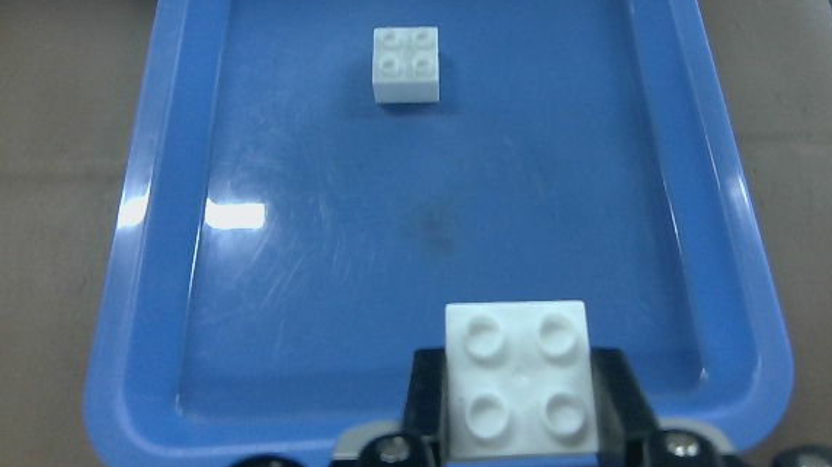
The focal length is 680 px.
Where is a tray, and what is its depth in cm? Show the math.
Position in the image: (301, 226)
Edge pixels: (127, 170), (728, 124)
Size in pixels = √((728 − 127)² + (170 − 124)²) = 603 px
Real size ≈ 26.2 cm
Distance = focal length × real size ÷ size in pixels = 680 × 26.2 ÷ 603 = 29.5 cm
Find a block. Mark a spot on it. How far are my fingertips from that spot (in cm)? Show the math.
Where the fingertips would meet: at (518, 390), depth ≈ 16.0 cm
Block: at (521, 397), depth ≈ 14.4 cm
Forward = object depth − fingertip depth = 14.4 − 16.0 = -1.6 cm
Right of the fingertips ≈ 0.0 cm
Down from the fingertips ≈ -0.4 cm
Distance = √(forward² + right² + down²) = √((-1.6)² + 0.0² + (-0.4)²) = 1.6 cm
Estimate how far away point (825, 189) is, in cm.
32.6
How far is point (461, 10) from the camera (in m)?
0.37
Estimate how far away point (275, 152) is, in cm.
32.6
